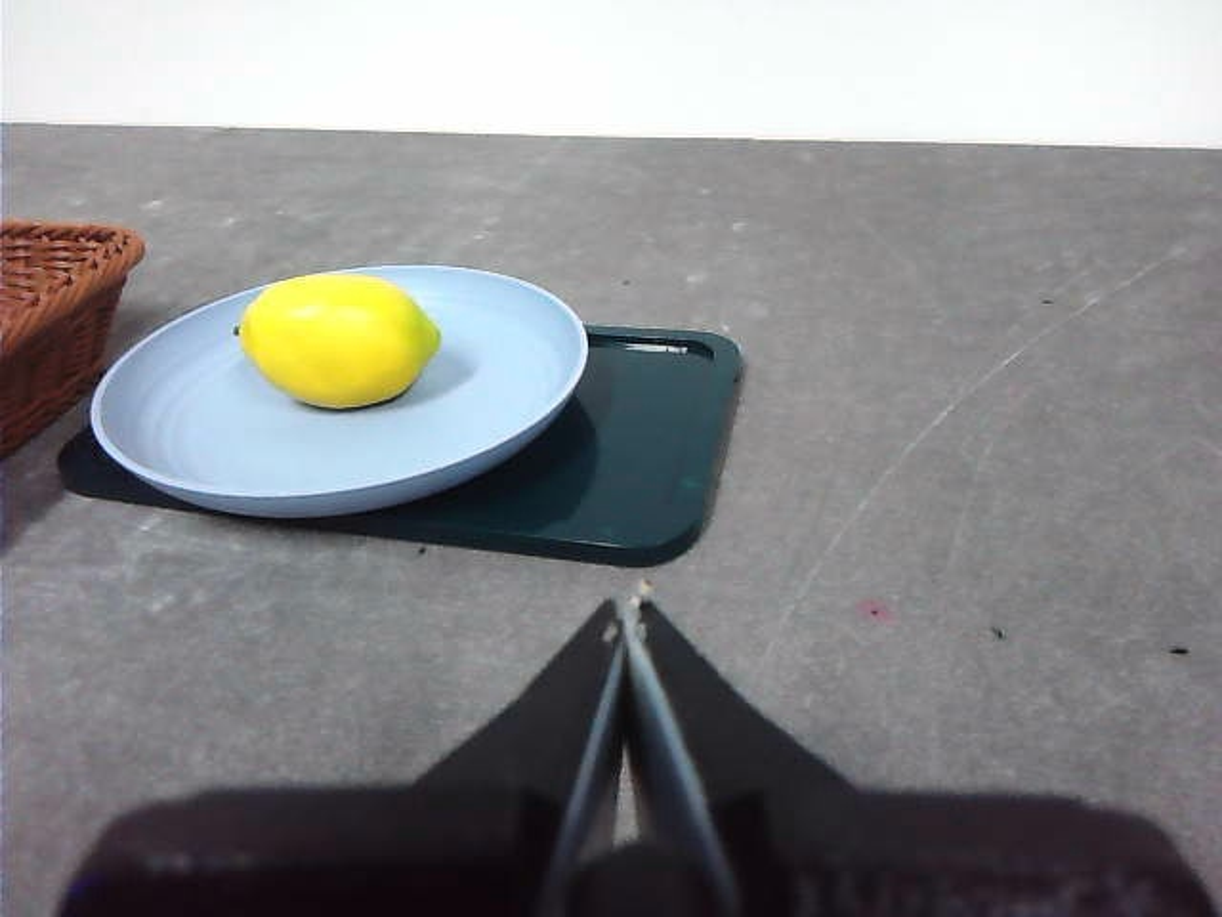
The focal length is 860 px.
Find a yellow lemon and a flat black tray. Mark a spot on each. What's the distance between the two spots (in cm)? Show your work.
Yellow lemon: pixel (338, 342), depth ≈ 34.2 cm
Flat black tray: pixel (640, 461), depth ≈ 34.3 cm
Offset in the image plane ≈ 12.9 cm
Depth offset = 34.3 - 34.2 = 0.1 cm
Straight-line distance = √(offset in the image plane² + depth offset²) = √(12.9² + 0.1²) = 12.9 cm
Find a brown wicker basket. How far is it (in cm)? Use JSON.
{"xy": [48, 316], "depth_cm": 34.4}
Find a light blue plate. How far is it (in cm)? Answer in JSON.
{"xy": [518, 373], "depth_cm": 38.6}
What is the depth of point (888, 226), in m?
0.544
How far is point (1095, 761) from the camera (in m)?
0.232
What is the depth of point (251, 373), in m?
0.391
